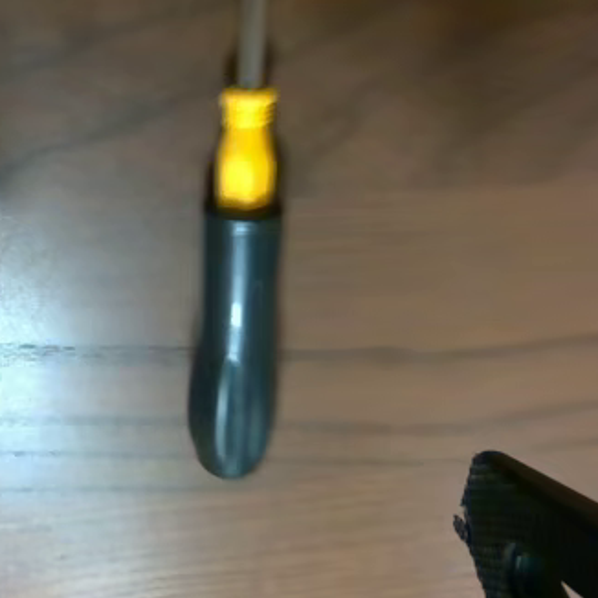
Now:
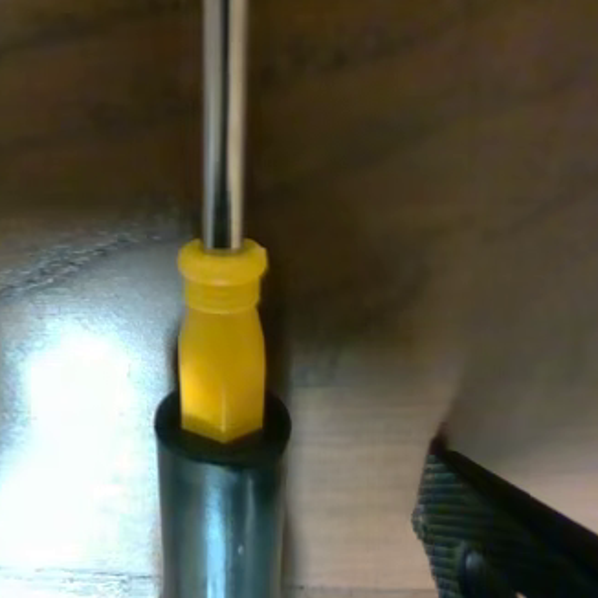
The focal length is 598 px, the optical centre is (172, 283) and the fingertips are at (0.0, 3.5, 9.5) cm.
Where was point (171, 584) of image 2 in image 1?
[205, 306]
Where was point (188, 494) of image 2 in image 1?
[222, 244]
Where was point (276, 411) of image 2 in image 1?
[275, 196]
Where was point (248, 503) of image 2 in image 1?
[264, 247]
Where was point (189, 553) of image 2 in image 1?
[220, 283]
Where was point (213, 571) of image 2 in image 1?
[237, 296]
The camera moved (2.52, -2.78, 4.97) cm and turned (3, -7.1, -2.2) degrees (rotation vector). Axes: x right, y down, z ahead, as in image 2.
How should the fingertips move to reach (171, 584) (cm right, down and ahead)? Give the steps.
Match in image 1: (205, 306)
Lens distortion: small
Without the rotation = (205, 306) rotated by (-3, 7.1, 2.2) degrees = (279, 341)
Parallax in y = 341 − 584 = -243 px
Pixels from centre = 341 − 283 = 58 px
Depth = (focal length × move down − pixels from centre × move ahead) / parallax = (598 × (-2.78) − 58 × 4.97) / (-243) = (-1662.44 − 288.26) / (-243) = -1950.7 / (-243) = 8.0 cm
Right of the camera = (x − centre x) × depth / focal length = (171 − 172) × 8.0 / 598 = 0.0 cm
Down from the camera = (y − centre y) × depth / focal length = (584 − 283) × 8.0 / 598 = 4.0 cm
Offset = (right, down, depth) − fingertips = (0.0, 4.0, 8.0) − (0.0, 3.5, 9.5) = (0.0, 0.5, -1.5) cm
Would the fingertips close on that exact spot? yes
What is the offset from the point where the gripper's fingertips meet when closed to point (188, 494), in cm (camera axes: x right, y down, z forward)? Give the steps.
Match in image 1: (222, 244)
Lens distortion: small
Without the rotation = (222, 244) rotated by (-3, 7.1, 2.2) degrees = (299, 278)
Parallax in y = 278 − 494 = -216 px
Pixels from centre = 278 − 283 = -5 px
Depth = (focal length × move down − pixels from centre × move ahead) / parallax = (598 × (-2.78) − (-5) × 4.97) / (-216) = (-1662.44 − (-24.85)) / (-216) = -1637.59 / (-216) = 7.6 cm
Right of the camera = (x − centre x) × depth / focal length = (188 − 172) × 7.6 / 598 = 0.2 cm
Down from the camera = (y − centre y) × depth / focal length = (494 − 283) × 7.6 / 598 = 2.7 cm
Offset = (right, down, depth) − fingertips = (0.2, 2.7, 7.6) − (0.0, 3.5, 9.5) = (0.2, -0.8, -1.9) cm
Would the fingertips close on that exact spot? maybe
